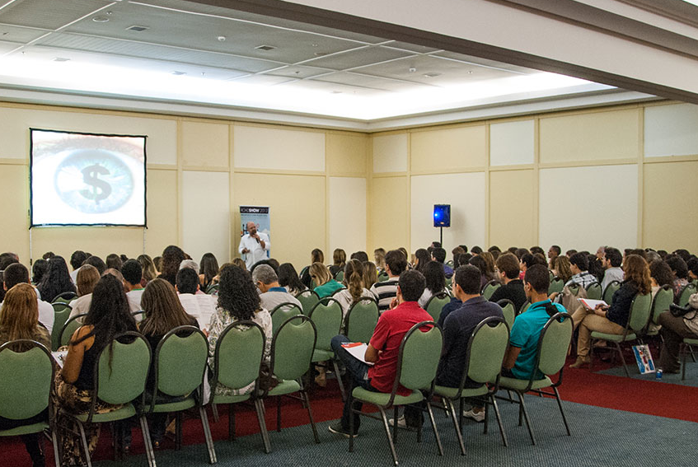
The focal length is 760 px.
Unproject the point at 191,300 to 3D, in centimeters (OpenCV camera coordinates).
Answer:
(-125, 53, 594)

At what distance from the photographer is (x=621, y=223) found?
15218 millimetres

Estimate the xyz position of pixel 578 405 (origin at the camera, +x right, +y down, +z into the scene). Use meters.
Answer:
(2.01, 1.53, 6.84)

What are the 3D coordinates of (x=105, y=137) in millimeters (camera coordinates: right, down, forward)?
(-4783, -1893, 14646)

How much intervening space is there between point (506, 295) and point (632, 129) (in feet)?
31.0

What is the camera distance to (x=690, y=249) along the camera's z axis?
1460 cm

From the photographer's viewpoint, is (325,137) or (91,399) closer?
(91,399)

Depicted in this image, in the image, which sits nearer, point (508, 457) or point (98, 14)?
point (508, 457)

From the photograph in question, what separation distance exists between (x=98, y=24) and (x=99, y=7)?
2.97 feet

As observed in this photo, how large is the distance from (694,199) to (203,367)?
12076 mm

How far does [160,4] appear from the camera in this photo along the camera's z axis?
30.2ft

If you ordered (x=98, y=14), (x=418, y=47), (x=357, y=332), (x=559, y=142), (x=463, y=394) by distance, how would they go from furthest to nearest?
(x=559, y=142)
(x=418, y=47)
(x=98, y=14)
(x=357, y=332)
(x=463, y=394)

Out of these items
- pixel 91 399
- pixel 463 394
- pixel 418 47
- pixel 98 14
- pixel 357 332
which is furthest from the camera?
pixel 418 47

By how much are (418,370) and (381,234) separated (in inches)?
561

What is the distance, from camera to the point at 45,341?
441 centimetres

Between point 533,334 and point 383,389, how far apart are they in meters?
1.28

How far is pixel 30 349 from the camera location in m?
4.06

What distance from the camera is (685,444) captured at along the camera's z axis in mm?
5623

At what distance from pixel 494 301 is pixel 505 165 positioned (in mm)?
10043

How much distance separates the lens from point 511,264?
685cm

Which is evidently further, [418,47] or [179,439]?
[418,47]

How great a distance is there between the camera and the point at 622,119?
1520 centimetres

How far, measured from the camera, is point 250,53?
1232cm
